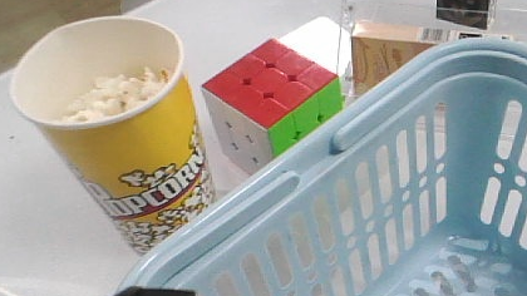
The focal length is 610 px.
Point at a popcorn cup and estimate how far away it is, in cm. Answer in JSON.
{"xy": [138, 159], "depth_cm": 43.9}
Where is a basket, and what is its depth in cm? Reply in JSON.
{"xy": [495, 173], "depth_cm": 46.4}
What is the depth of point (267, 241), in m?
0.369
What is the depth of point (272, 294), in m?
0.396
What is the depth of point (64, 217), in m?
0.584
